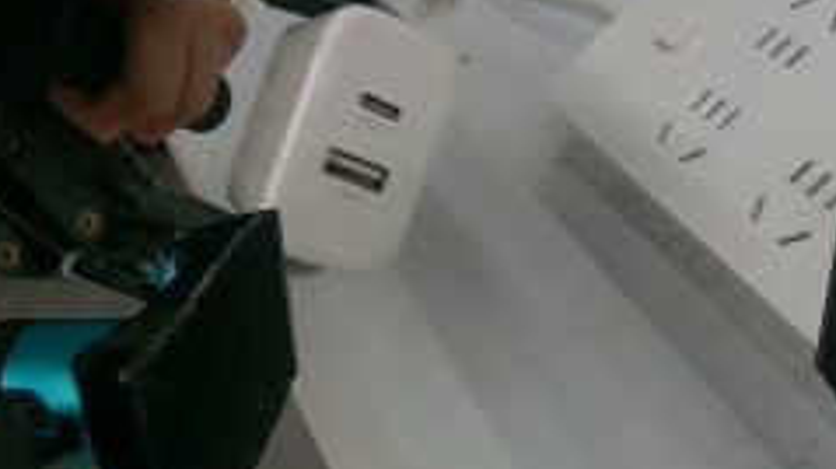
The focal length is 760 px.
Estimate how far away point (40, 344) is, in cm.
8.5
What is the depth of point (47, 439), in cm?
8.0
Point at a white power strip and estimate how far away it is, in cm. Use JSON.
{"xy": [792, 96], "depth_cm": 20.4}
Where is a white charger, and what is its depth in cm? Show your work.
Position in the image: (344, 127)
Endpoints: (299, 257), (383, 15)
Span in pixels = sqrt((383 - 299)^2 + (257 - 15)^2) = 256 px
Physical span ≈ 4.7 cm
Distance from the camera = focal length * physical span / span in pixels = 760 * 4.7 / 256 = 14.0 cm
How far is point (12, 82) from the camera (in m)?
0.18
